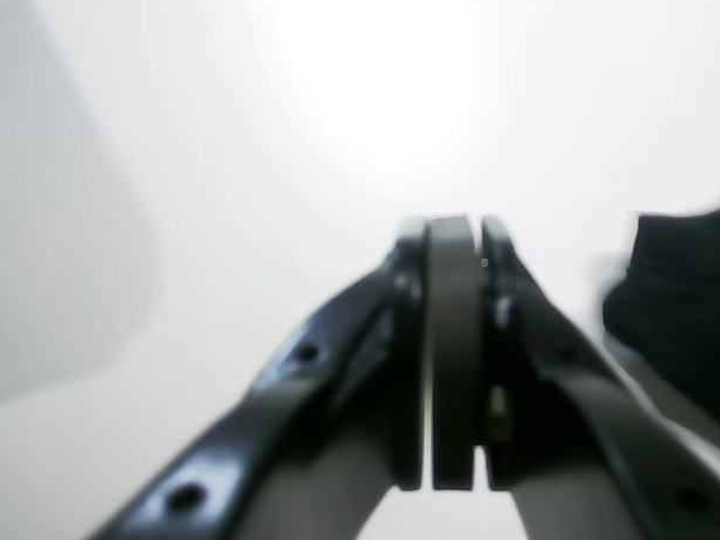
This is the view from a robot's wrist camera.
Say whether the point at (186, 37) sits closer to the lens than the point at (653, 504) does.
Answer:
No
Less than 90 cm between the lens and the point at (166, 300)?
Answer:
Yes
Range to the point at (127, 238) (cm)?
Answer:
About 39.8 cm
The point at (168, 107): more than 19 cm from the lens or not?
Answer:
Yes
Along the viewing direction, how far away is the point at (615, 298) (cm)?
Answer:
About 26.2 cm
